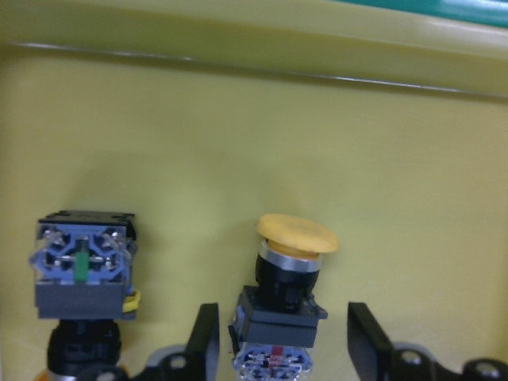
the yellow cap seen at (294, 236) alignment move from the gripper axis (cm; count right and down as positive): (0.5, -3.8)
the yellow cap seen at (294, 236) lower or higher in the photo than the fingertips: higher
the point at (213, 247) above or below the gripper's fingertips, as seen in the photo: above
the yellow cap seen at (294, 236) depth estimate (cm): 16.5
